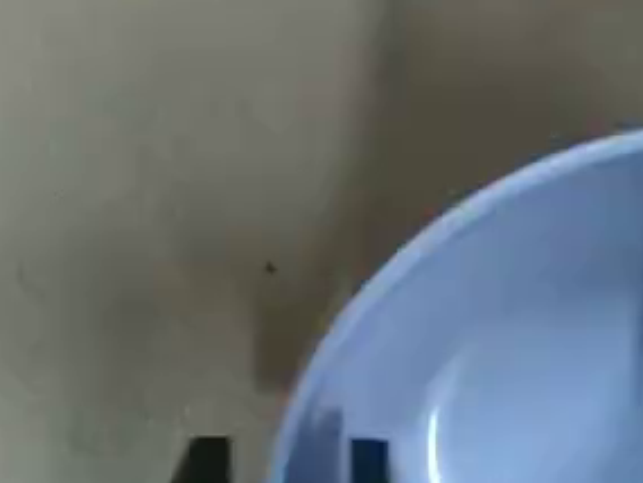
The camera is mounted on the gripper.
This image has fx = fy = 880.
From the camera, how far is the surface at (201, 335)? A rough figure will do.
=> roughly 187 mm
Say the depth of the surface at (231, 77). A rough figure will do.
=> roughly 175 mm
Tell me whether the surface at (353, 314) is closer to the camera than the surface at (562, 93). Answer yes or no.
=> yes
How distant is the surface at (233, 39) from the surface at (39, 229)? A rough figure will do.
=> roughly 56 mm
